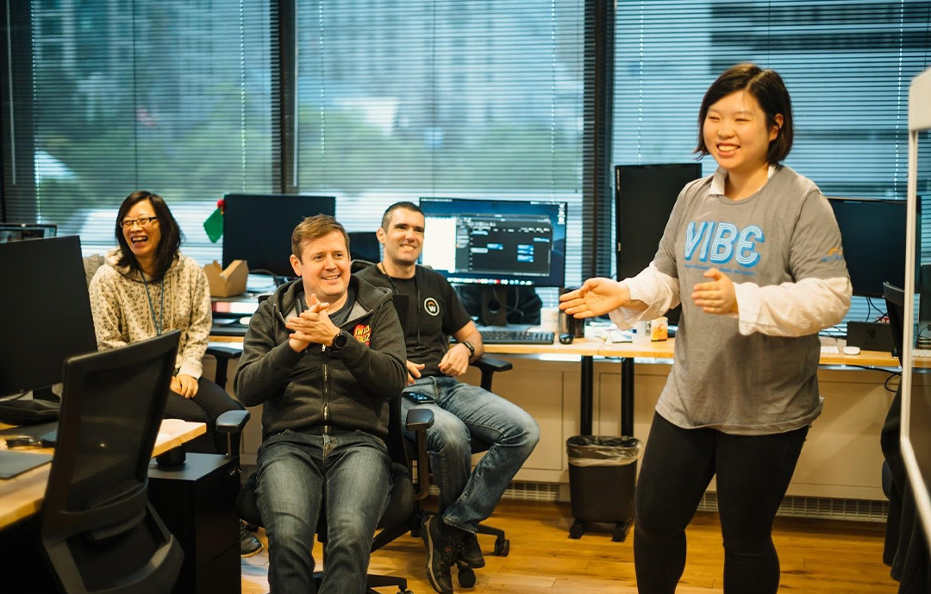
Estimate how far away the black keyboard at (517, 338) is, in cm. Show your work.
Edge pixels: (481, 337), (554, 337)
Physical span ≈ 29.3 cm
Apparent span = 554 - 481 = 73 px
Focal length ≈ 910 px
Distance from the camera = focal length × physical span / apparent span = 910 × 29.3 / 73 = 365.2 cm
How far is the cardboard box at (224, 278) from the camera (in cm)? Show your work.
Edge pixels: (203, 270), (249, 270)
Physical span ≈ 20.3 cm
Apparent span = 249 - 203 = 46 px
Distance from the camera = focal length × physical span / apparent span = 910 × 20.3 / 46 = 401.6 cm
